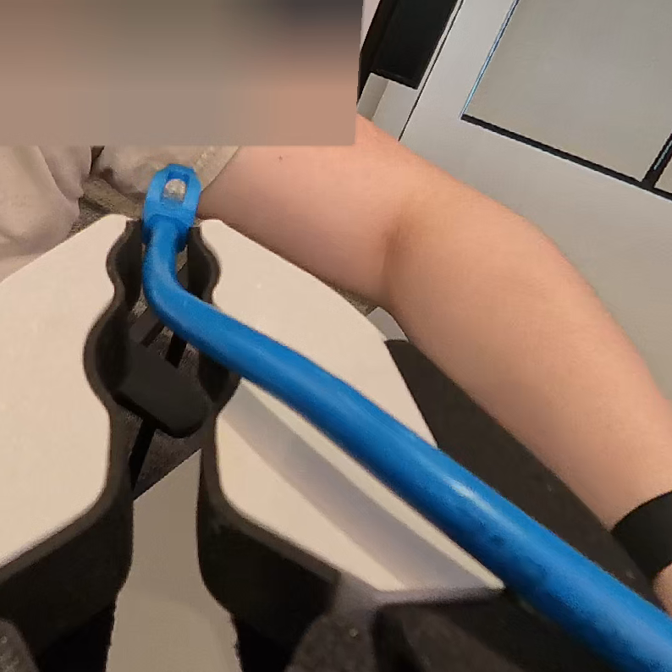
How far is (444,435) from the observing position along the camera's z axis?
8.8 cm

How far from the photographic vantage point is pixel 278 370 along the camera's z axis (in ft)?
0.262

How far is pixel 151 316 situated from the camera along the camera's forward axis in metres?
1.030

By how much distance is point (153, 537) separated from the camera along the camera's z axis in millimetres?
374

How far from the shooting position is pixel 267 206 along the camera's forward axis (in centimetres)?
39.0

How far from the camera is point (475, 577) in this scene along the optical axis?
7.4 centimetres

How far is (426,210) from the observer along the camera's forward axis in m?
0.393
